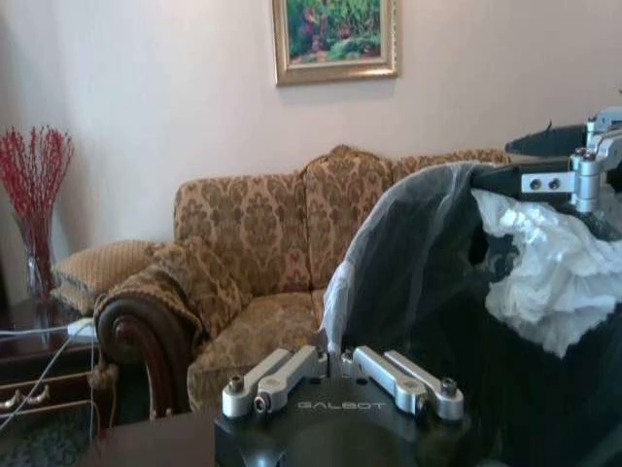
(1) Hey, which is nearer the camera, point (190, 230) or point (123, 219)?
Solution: point (190, 230)
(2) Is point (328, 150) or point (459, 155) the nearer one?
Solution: The closer one is point (459, 155).
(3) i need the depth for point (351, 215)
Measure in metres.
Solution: Somewhere near 1.85 m.
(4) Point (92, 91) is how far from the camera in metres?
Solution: Roughly 1.95 m.
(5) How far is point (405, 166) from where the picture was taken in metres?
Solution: Maybe 1.90 m.
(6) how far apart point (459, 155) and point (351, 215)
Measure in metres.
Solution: Somewhere around 0.68 m.
